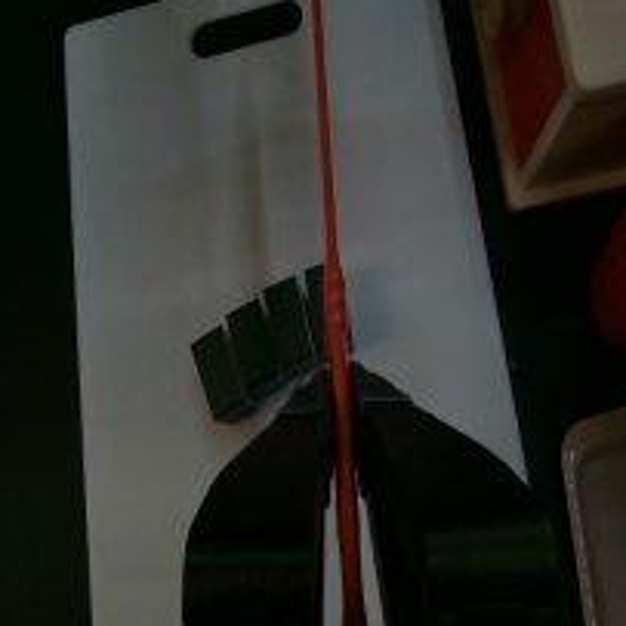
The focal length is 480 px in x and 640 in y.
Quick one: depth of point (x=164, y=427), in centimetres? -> Close to 31.4 centimetres.
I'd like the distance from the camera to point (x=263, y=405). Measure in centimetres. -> I'd say 30.8 centimetres.
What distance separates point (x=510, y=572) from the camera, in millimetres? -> Maybe 70 millimetres.
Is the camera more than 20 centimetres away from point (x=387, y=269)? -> Yes.
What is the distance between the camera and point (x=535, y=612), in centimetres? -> Its depth is about 6.9 centimetres.
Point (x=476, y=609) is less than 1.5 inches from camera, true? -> No.
